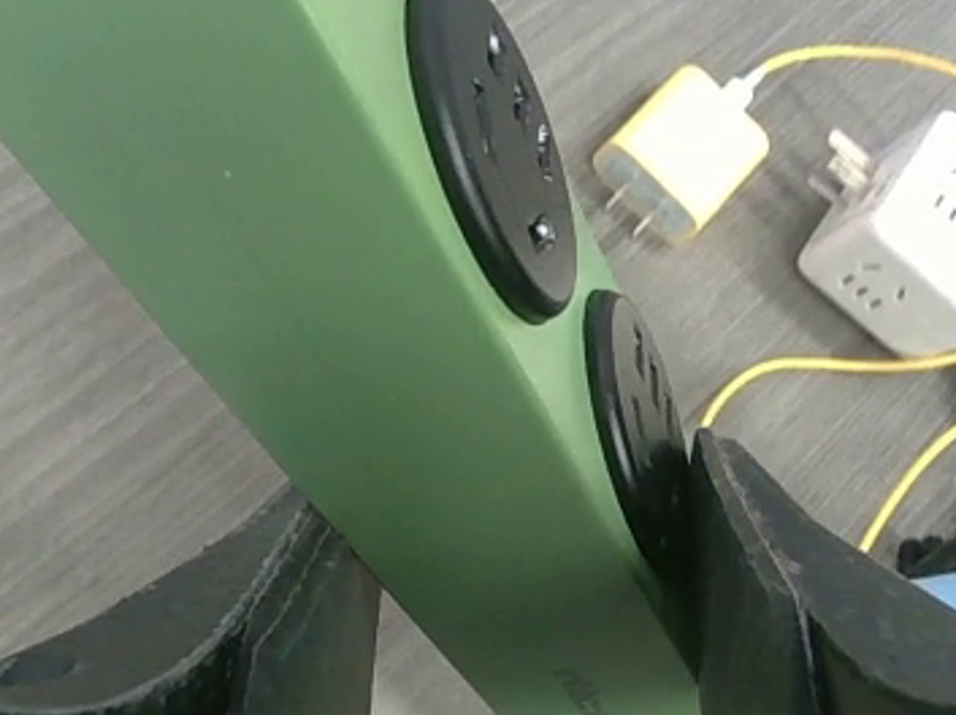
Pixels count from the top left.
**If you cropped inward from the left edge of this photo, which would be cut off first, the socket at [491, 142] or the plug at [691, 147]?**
the socket

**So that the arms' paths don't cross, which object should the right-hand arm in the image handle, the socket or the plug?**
the plug

